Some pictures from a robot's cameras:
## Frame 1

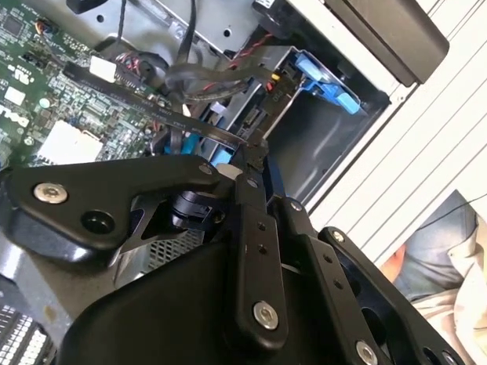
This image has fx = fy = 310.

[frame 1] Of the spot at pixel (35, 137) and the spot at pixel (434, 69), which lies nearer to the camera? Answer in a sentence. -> Of the spot at pixel (35, 137) and the spot at pixel (434, 69), the shallower in depth is the spot at pixel (434, 69).
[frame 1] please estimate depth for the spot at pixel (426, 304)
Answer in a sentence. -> The depth of the spot at pixel (426, 304) is 26.8 inches.
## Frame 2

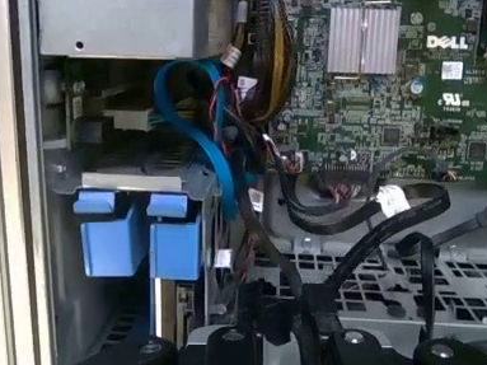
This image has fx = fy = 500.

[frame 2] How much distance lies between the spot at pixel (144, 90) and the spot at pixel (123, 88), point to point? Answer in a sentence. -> Taking depth into account, the spot at pixel (144, 90) and the spot at pixel (123, 88) are 0.9 inches apart.
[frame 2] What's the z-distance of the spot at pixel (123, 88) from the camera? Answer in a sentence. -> The spot at pixel (123, 88) lies at roughly 10.4 inches from the camera.
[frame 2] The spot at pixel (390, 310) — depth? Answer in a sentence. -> The z-distance from the camera to the spot at pixel (390, 310) is 11.7 inches.
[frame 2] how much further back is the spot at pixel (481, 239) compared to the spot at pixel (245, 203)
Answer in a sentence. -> The difference in camera distance, the spot at pixel (481, 239) minus the spot at pixel (245, 203), is 4.3 inches.
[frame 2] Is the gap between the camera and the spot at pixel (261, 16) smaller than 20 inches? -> Yes.
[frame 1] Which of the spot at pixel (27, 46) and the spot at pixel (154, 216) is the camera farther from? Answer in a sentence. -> Between the spot at pixel (27, 46) and the spot at pixel (154, 216), the more distant from the lens is the spot at pixel (27, 46).
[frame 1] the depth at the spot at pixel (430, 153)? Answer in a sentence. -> From the look of it, the spot at pixel (430, 153) is 16.2 inches from the camera.
